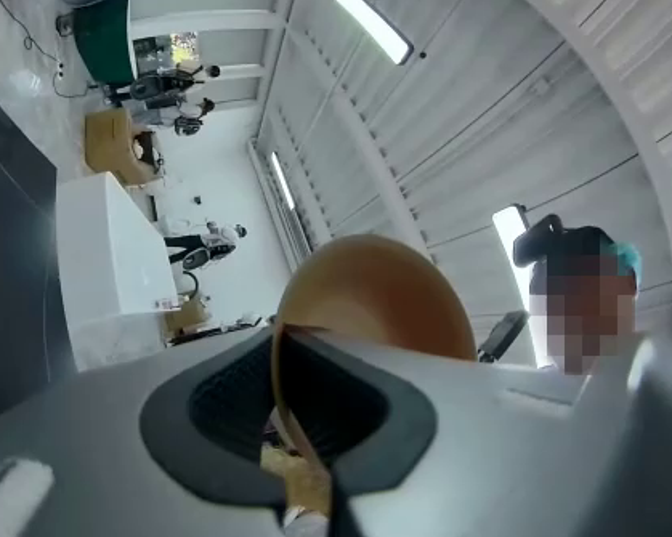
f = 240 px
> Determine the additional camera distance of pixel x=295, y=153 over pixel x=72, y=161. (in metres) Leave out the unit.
2.53
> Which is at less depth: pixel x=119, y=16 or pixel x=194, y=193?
pixel x=119, y=16
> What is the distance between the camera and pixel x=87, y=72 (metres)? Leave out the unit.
1.13
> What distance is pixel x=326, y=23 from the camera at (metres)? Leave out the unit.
2.00
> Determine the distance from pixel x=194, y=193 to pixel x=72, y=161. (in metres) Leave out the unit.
2.82
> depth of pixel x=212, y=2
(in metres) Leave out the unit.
1.60
